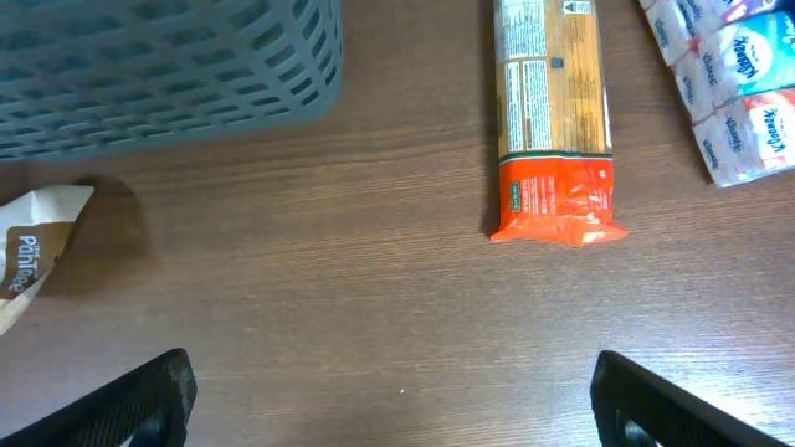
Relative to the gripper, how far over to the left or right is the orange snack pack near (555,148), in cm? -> right 12.2 centimeters
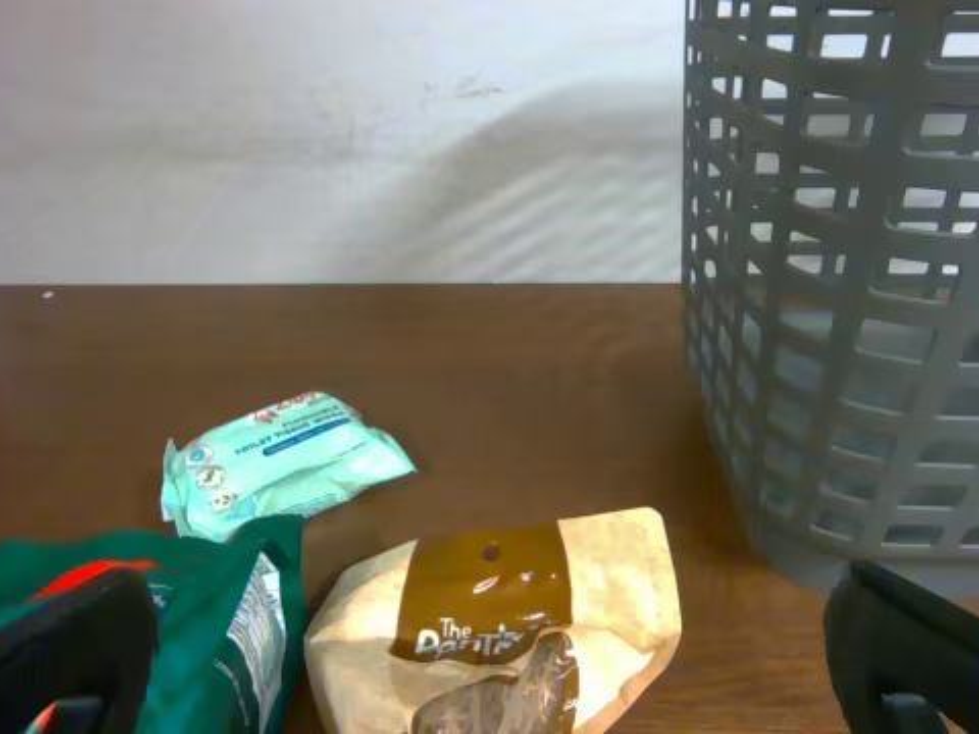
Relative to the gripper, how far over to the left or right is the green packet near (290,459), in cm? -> left 11.4 centimeters
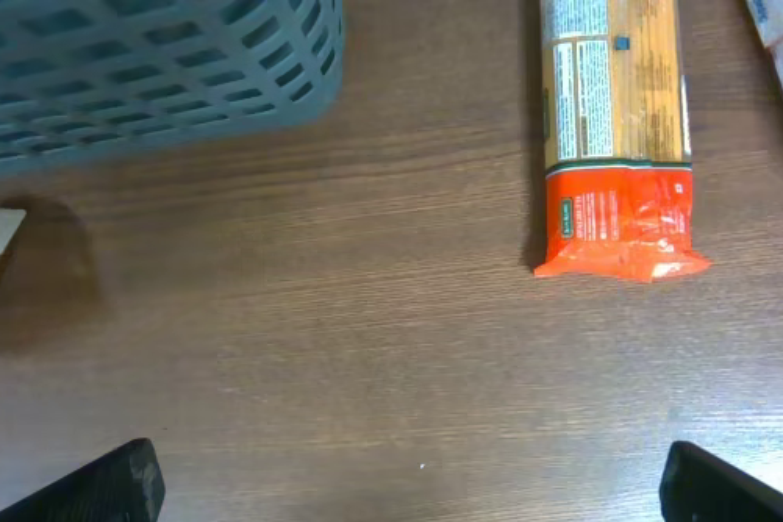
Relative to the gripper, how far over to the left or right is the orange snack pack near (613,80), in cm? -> right 12.1 centimeters
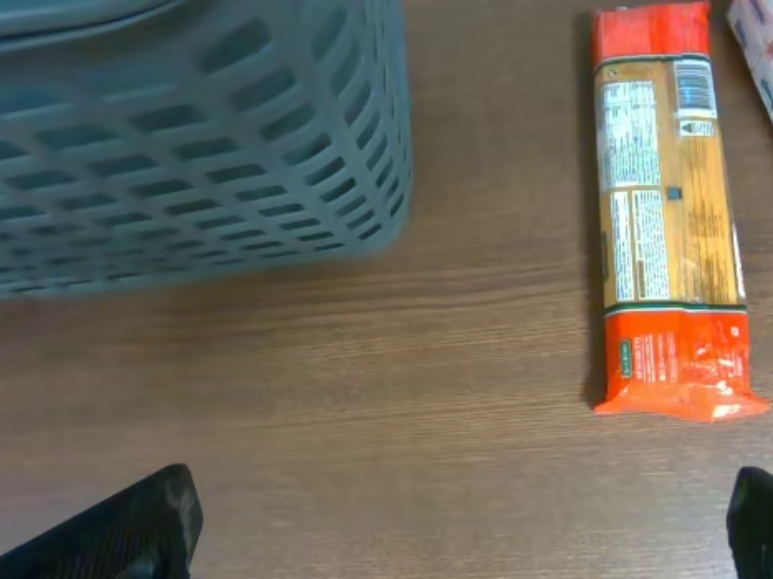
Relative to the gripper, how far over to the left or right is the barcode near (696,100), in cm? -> right 15.7 centimeters
